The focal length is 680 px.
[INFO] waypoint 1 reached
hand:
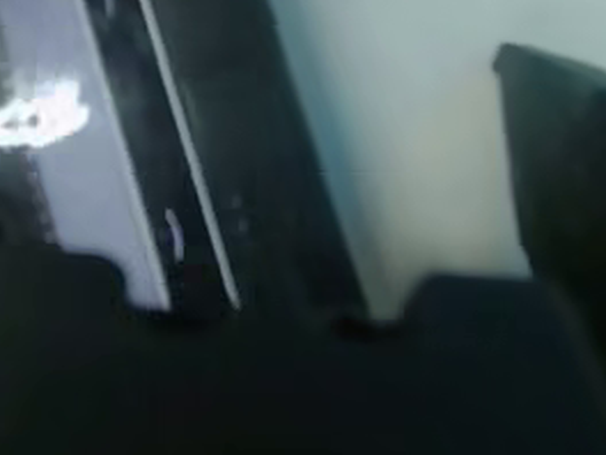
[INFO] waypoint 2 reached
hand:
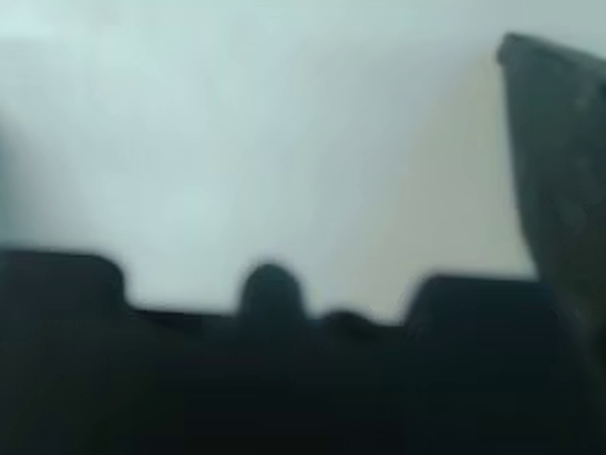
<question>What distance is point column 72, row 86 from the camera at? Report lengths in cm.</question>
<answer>Around 12.1 cm.</answer>
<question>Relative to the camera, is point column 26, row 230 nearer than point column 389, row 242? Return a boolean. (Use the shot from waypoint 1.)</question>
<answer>true</answer>
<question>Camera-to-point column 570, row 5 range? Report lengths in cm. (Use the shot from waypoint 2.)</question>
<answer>13.0 cm from the camera.</answer>
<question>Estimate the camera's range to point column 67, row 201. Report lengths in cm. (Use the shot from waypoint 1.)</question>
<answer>Its depth is about 9.0 cm.</answer>
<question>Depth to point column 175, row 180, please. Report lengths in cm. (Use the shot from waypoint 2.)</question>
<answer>Estimated at 12.3 cm.</answer>
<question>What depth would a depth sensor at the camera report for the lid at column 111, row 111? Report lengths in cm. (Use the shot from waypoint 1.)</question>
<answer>Somewhere near 8.9 cm.</answer>
